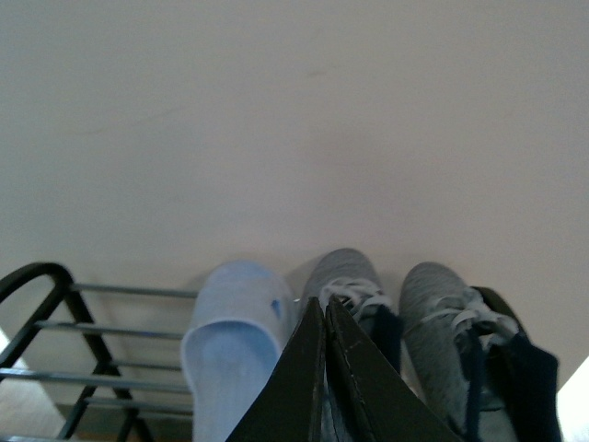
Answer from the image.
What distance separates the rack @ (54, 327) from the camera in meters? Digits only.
0.38
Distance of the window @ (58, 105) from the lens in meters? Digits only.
not in the image
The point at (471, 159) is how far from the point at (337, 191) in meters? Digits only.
0.13
